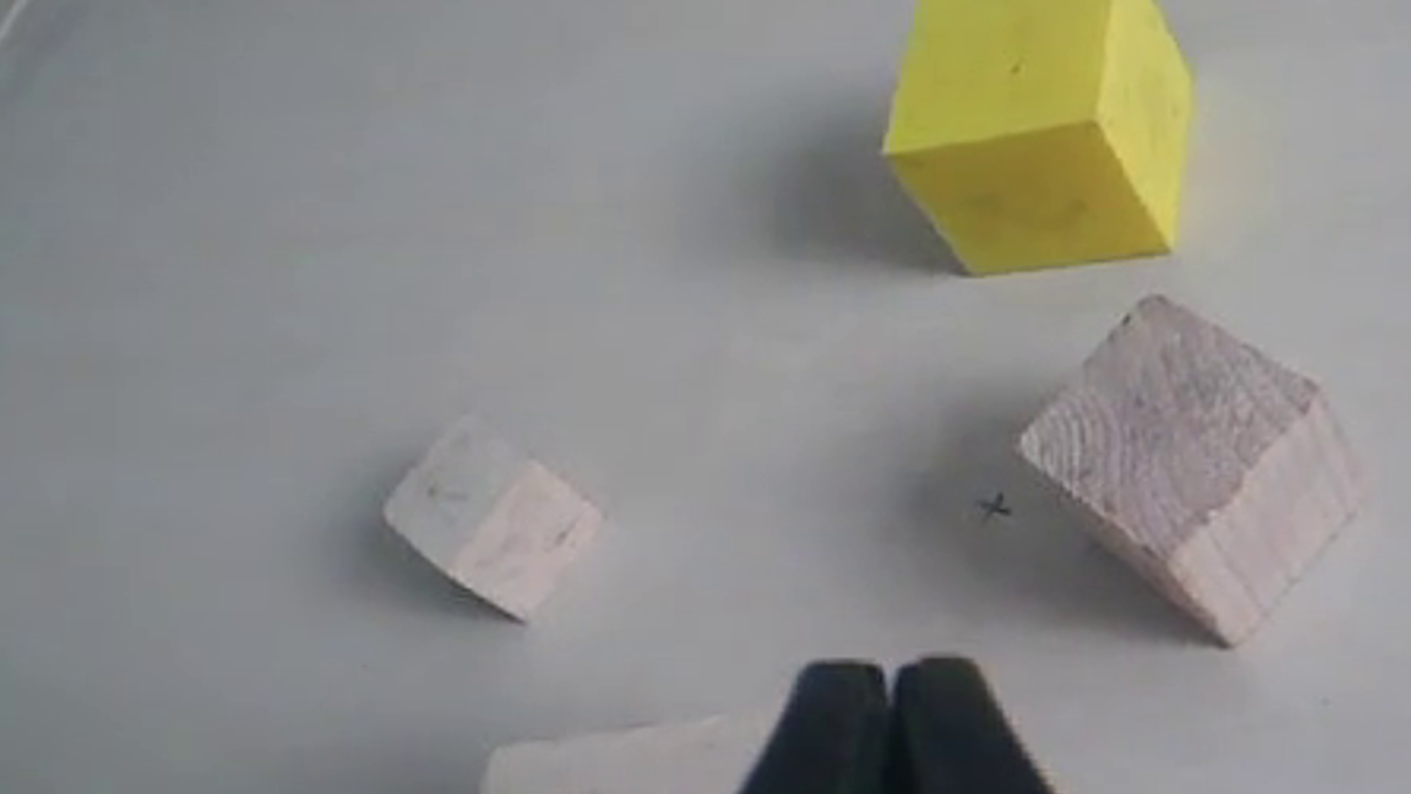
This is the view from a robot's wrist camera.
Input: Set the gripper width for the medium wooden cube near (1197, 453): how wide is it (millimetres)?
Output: Around 68 mm
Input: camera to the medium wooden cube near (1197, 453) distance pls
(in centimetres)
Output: Around 32.7 cm
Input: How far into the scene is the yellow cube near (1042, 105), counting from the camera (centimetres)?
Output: Around 38.5 cm
